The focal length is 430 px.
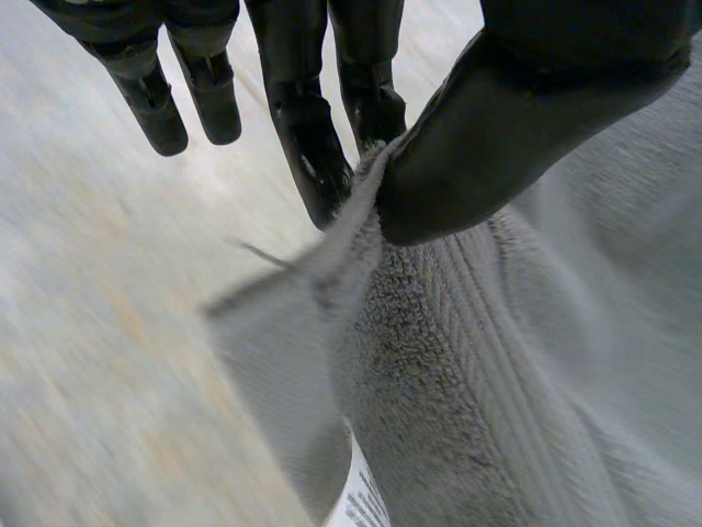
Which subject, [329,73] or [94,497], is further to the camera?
[329,73]

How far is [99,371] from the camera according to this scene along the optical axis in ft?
1.801

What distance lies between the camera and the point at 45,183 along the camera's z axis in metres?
0.618

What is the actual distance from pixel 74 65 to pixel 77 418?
1.785 feet

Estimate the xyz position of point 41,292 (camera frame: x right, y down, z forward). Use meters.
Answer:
(-0.417, 0.034, 0.572)

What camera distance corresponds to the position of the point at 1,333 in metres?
0.549

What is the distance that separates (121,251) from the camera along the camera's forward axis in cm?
60.0

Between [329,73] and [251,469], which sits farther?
[329,73]

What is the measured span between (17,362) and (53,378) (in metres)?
0.049

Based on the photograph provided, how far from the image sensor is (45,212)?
60.6 cm

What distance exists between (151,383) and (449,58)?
71.6 centimetres

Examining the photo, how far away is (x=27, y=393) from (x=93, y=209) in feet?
0.843

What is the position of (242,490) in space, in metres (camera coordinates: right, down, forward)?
(-0.134, 0.273, 0.524)

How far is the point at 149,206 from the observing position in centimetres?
62.4

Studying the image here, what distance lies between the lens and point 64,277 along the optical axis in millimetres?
582

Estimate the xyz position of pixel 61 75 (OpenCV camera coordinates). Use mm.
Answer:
(-459, -304, 675)

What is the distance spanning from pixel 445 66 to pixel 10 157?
0.711 m

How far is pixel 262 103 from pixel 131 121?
8.06 inches

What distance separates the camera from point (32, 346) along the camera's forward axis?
549 mm

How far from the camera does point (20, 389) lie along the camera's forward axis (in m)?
0.531
